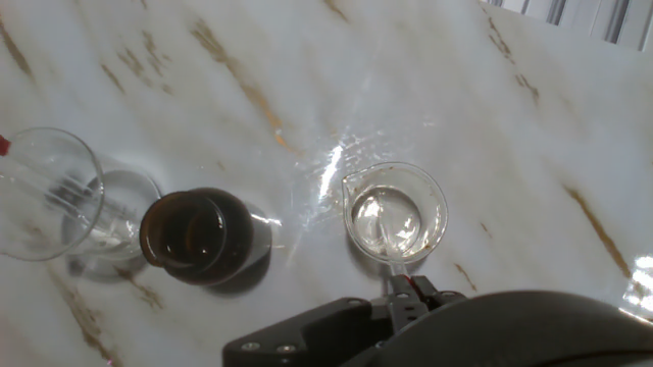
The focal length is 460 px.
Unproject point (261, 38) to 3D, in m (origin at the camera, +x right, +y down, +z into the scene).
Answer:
(-0.054, -0.112, 0.351)

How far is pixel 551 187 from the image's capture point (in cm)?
33.3

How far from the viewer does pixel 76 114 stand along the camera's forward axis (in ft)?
1.130

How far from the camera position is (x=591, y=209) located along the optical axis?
33.0cm

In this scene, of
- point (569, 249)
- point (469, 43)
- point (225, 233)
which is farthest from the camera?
point (469, 43)

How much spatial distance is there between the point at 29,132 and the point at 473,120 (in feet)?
0.930

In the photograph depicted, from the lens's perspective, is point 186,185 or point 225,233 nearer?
point 225,233

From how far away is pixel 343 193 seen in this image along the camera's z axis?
0.335 m

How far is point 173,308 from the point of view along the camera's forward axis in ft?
1.069

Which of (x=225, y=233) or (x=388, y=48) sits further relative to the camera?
(x=388, y=48)

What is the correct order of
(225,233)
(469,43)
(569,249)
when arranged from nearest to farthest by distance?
(225,233), (569,249), (469,43)

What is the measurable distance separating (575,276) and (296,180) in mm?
208

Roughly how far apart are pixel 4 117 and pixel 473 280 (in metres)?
0.364

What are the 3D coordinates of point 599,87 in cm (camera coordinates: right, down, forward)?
(19.6, -7.3, 34.2)

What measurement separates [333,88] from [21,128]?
23.3cm

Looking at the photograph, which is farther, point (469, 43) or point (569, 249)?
point (469, 43)

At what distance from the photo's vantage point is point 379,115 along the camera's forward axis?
1.122ft

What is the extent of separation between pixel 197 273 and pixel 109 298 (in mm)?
137

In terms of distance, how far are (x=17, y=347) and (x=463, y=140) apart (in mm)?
350

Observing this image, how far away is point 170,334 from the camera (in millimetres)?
324

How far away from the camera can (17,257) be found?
246 millimetres

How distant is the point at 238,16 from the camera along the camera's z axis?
0.354 metres

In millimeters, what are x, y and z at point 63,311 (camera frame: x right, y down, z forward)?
(-190, 89, 327)
